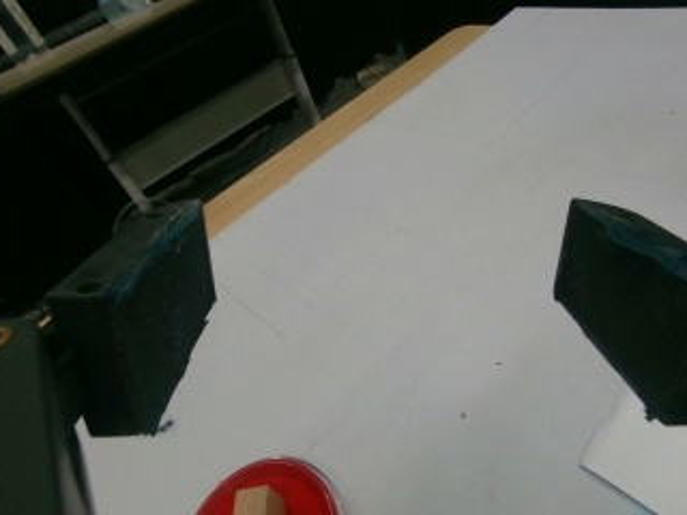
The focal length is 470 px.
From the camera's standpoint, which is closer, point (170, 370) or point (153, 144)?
point (170, 370)

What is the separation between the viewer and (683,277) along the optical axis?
70mm

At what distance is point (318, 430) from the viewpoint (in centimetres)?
25.4

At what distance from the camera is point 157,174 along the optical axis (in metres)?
1.660

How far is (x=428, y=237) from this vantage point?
0.337m

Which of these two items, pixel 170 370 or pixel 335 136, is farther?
pixel 335 136

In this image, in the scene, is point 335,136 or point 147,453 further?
point 335,136

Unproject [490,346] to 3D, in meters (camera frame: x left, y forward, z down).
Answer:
(-0.082, 0.256, 0.050)

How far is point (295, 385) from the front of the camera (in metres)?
0.281

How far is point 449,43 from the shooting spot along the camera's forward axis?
1.981 ft

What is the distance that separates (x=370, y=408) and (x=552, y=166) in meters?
0.232

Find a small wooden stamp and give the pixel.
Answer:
(258, 503)

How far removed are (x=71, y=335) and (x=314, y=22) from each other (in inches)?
77.22

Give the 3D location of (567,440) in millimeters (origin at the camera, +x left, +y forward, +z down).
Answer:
(-103, 208, 84)

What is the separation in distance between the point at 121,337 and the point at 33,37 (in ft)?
4.570

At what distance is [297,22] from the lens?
5.776ft

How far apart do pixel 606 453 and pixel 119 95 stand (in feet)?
5.406

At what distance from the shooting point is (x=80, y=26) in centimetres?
116.0
